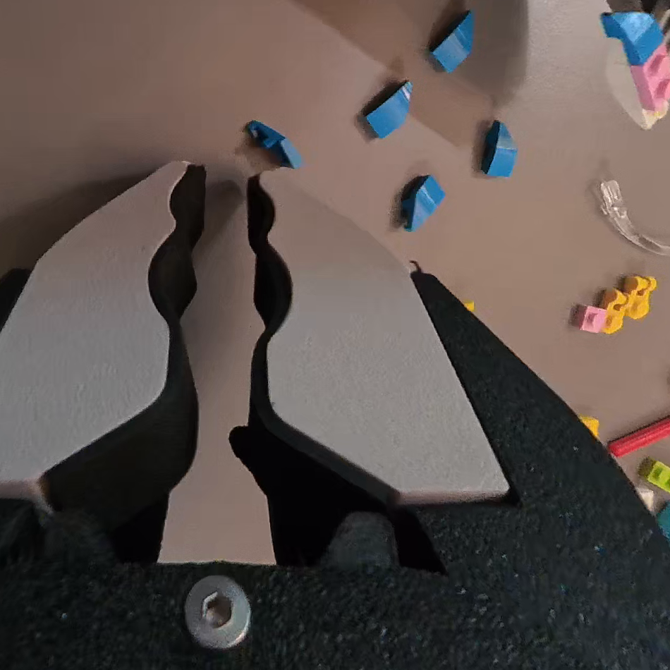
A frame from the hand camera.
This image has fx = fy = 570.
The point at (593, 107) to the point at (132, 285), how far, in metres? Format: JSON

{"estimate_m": 0.162}

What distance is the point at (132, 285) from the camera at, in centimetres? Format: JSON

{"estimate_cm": 8.6}

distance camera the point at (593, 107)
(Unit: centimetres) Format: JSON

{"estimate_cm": 18.5}

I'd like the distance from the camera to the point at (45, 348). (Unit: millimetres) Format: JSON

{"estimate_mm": 75}

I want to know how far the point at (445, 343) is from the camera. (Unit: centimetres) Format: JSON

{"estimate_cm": 8.8}

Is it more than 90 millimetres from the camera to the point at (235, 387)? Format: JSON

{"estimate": true}

